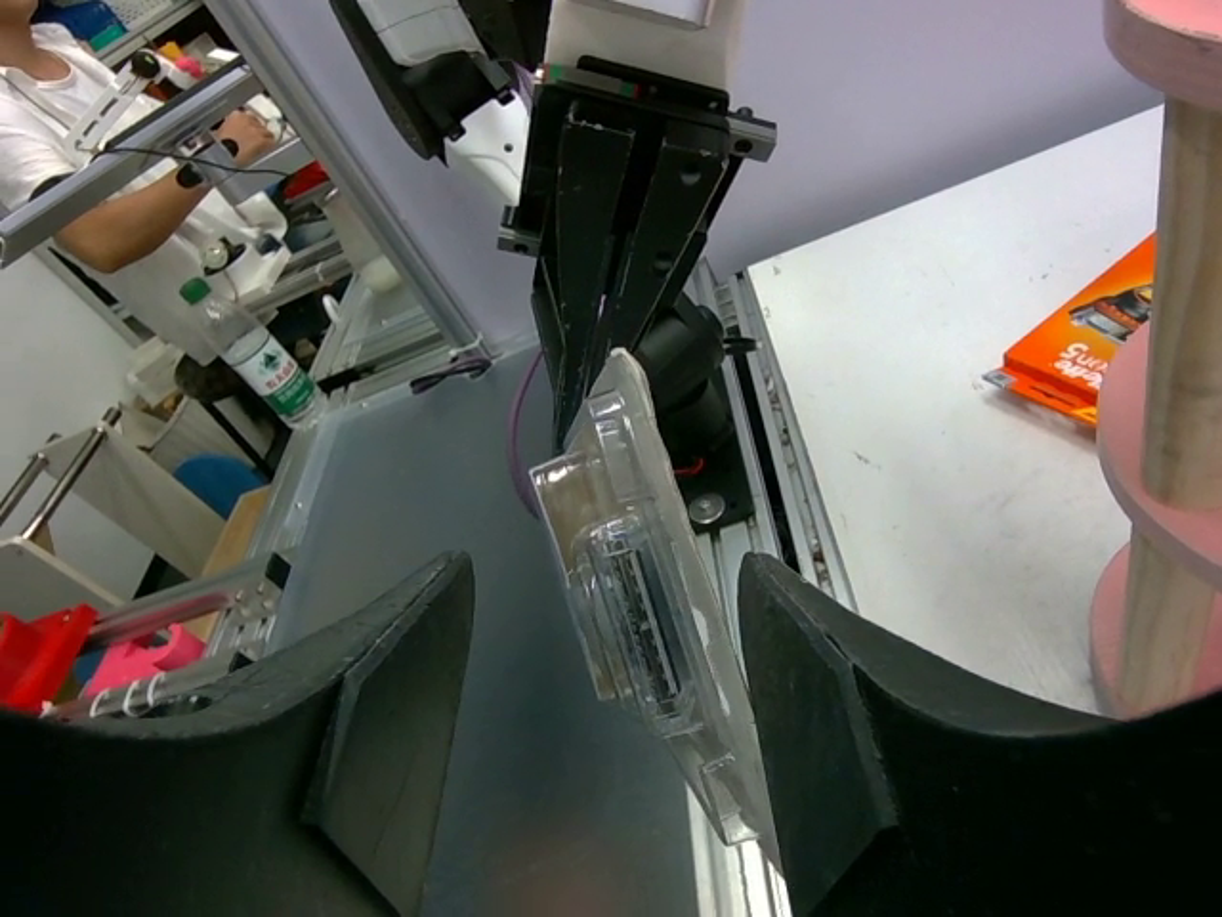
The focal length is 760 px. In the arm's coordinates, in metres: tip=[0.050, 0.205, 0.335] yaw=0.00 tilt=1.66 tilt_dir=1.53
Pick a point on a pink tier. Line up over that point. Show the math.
Pink tier: at (1104, 644)
Where the gripper would land: (666, 647)
Offset right in the picture ≈ 0.145 m
Offset up in the picture ≈ 0.119 m
Picture right, in the arm's axes = (cos(yaw), sin(yaw)) = (cos(0.00), sin(0.00)) = (1.000, 0.000)
Picture up, in the arm's axes = (-sin(yaw), cos(yaw)) = (0.000, 1.000)
Move = offset right × picture right + offset up × picture up = 0.145 × (1.000, 0.000) + 0.119 × (0.000, 1.000) = (0.145, 0.119) m
Goal = tip + move = (0.050, 0.205) + (0.145, 0.119) = (0.195, 0.324) m
Length of the move = √(0.145² + 0.119²) = 0.188 m
Lined up to begin with (within 0.02 m)? 0.188 ≥ 0.02, so no
